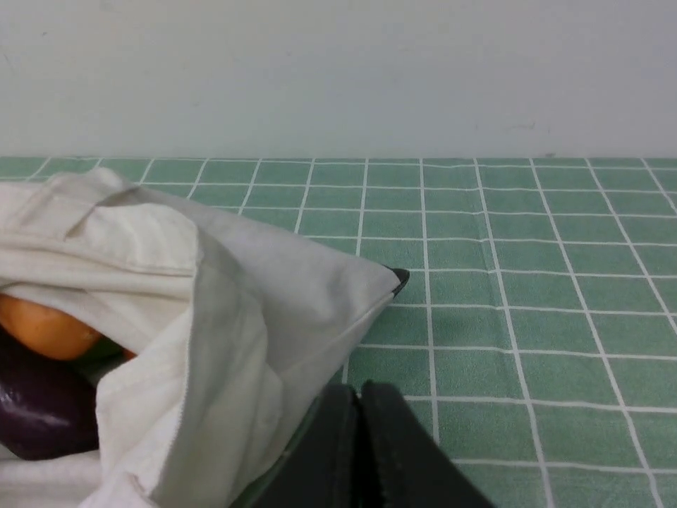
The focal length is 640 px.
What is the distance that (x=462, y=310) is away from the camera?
0.402 metres

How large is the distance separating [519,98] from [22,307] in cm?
42.6

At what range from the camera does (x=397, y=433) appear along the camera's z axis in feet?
0.307

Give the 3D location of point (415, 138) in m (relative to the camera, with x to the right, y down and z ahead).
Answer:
(0.069, -0.103, 0.575)

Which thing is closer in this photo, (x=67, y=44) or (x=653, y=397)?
(x=653, y=397)

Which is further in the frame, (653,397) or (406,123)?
(406,123)

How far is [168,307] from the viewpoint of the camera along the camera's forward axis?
251 mm

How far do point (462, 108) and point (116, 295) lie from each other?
38.4 cm

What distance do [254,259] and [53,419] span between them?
0.113 meters

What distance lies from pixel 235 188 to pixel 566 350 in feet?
0.998

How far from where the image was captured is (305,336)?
0.294 meters

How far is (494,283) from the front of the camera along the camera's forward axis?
0.426 m

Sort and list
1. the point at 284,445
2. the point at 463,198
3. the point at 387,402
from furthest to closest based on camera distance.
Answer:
the point at 463,198, the point at 284,445, the point at 387,402

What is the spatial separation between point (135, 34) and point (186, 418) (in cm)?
42.2

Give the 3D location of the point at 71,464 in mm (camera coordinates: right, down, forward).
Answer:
(-117, 92, 280)

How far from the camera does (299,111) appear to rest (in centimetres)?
56.6

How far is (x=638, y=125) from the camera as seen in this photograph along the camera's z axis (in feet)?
1.820

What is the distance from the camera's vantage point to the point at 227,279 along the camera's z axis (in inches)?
9.69

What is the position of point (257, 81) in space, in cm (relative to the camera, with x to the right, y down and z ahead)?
(-7.0, -14.8, 55.1)

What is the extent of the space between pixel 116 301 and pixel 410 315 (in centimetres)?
19.7

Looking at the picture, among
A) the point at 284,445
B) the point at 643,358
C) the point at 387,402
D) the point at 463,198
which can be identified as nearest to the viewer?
the point at 387,402

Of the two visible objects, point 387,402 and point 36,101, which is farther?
point 36,101

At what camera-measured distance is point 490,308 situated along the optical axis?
15.90 inches
